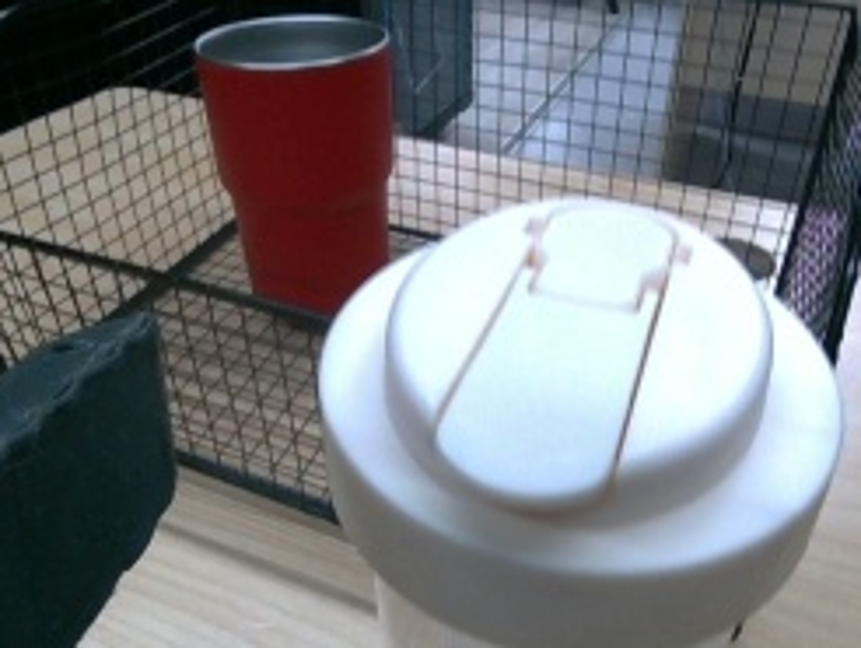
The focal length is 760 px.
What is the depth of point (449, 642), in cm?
11.6
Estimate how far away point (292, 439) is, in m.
0.33
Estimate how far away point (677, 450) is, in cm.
9.9
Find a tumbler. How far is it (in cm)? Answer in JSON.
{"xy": [302, 162], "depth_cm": 32.3}
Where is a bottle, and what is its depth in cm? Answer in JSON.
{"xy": [579, 397], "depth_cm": 10.4}
